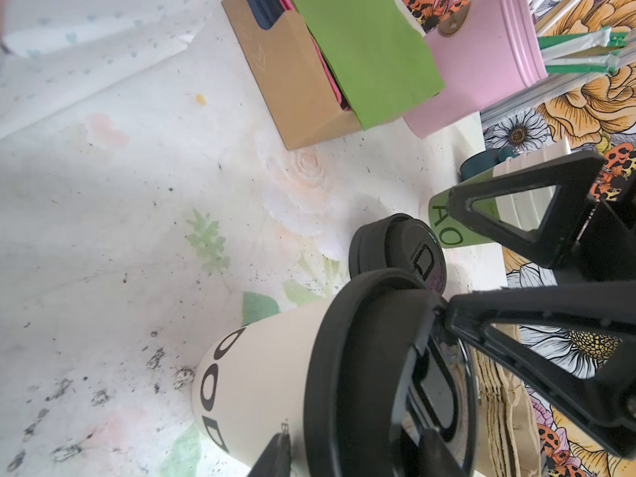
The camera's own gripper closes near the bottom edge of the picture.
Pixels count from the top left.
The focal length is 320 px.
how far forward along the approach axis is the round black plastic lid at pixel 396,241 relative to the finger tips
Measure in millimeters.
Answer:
181 mm
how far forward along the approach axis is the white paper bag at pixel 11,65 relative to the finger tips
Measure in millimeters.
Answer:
48 mm
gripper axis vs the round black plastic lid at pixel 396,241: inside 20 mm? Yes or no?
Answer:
no
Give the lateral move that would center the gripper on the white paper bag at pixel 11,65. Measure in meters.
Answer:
0.10 m to the left
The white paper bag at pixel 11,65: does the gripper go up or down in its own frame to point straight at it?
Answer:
up
